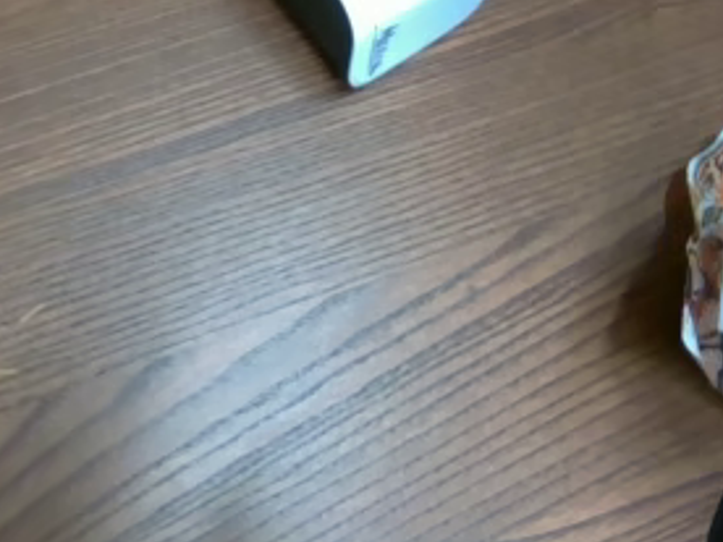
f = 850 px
Find out if point (326, 132) is farther than 8 inches from the camera
Yes or no?
yes

Which is nearer to us in this shot, point (51, 514) or point (454, 260)?
point (51, 514)

depth from camera for point (546, 501)
15.0 inches

Give me the range from the camera to point (347, 150).
15.8 inches

Checking: how far is point (357, 527) from my camera right now?
14.2 inches

